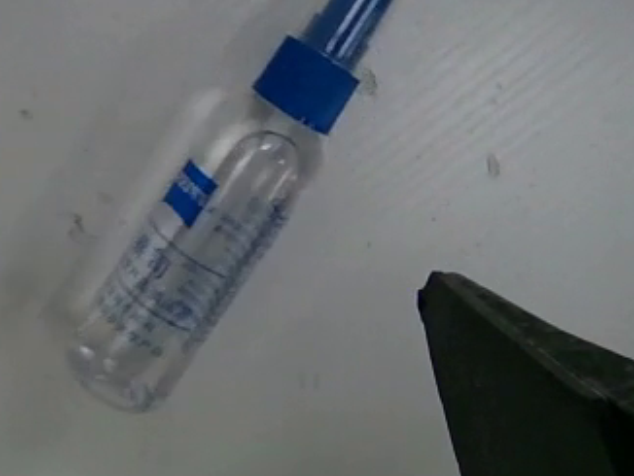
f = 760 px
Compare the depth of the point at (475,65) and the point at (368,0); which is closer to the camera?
the point at (368,0)

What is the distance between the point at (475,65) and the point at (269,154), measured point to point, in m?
0.061 metres

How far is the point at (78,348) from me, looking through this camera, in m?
0.219 metres

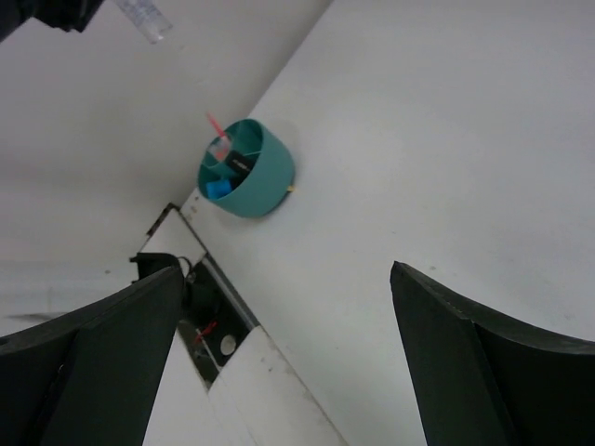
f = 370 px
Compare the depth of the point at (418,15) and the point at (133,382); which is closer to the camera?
the point at (133,382)

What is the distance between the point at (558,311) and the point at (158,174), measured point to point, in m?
0.720 metres

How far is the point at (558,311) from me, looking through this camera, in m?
0.326 metres

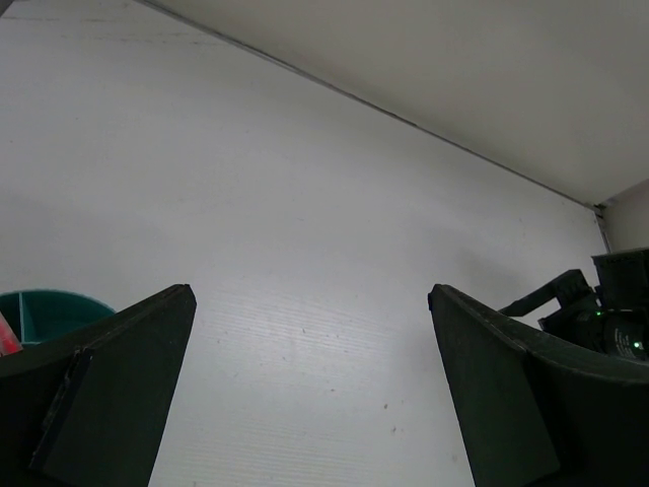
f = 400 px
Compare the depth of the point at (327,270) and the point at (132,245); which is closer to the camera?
the point at (132,245)

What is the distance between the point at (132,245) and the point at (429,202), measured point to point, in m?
0.448 metres

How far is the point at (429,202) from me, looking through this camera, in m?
0.653 metres

